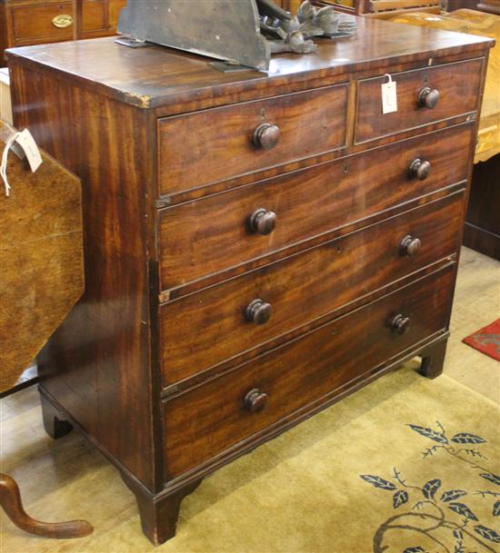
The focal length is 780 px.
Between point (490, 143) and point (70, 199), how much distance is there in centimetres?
175

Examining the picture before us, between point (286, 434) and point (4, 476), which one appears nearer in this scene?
point (4, 476)

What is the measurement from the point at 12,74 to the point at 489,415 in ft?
6.00

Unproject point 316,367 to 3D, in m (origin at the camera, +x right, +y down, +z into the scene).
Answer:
(0.20, 0.27, 2.29)

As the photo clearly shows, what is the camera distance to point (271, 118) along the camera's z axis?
1783 mm

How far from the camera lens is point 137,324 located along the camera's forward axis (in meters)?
1.80

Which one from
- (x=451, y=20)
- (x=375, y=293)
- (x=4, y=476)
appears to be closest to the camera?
(x=4, y=476)

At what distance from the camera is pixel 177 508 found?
6.73 feet

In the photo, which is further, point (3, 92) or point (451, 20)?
point (451, 20)

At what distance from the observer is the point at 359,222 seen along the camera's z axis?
217cm

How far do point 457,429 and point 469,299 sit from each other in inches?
37.1

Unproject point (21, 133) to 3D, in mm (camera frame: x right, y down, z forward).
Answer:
(-473, -295, 1616)

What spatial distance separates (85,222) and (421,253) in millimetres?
1115

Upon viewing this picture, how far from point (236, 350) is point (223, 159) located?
1.73 ft

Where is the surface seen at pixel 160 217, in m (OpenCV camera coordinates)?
(-0.19, -0.13, 1.66)

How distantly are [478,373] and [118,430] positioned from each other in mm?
1430

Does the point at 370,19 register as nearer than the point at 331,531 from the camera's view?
No

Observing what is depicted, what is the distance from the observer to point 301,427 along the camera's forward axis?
8.26ft

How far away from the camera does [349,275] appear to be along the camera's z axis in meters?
2.24

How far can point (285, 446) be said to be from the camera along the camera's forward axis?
7.96 feet

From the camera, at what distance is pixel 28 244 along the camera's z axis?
1.72 meters

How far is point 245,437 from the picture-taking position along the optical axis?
2.16 meters

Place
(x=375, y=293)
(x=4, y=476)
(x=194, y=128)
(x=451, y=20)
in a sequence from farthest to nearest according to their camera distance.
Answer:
(x=451, y=20) > (x=375, y=293) > (x=4, y=476) > (x=194, y=128)
